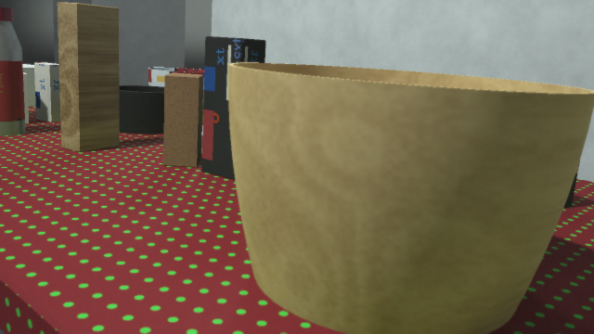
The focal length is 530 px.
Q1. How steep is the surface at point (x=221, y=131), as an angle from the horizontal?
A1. Approximately 90°

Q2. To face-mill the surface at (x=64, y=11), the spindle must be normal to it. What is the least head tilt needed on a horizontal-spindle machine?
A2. Approximately 0°

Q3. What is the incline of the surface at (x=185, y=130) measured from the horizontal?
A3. Approximately 90°

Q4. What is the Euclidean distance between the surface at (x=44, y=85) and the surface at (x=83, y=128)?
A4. Approximately 0.19 meters

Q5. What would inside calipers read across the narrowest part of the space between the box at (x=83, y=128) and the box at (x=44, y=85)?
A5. Approximately 0.14 meters

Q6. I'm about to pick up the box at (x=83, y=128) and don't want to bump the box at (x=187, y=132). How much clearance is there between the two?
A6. Approximately 0.07 meters

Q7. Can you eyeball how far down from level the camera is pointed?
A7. Approximately 13°

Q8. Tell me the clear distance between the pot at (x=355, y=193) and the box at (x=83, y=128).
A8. Approximately 0.26 meters

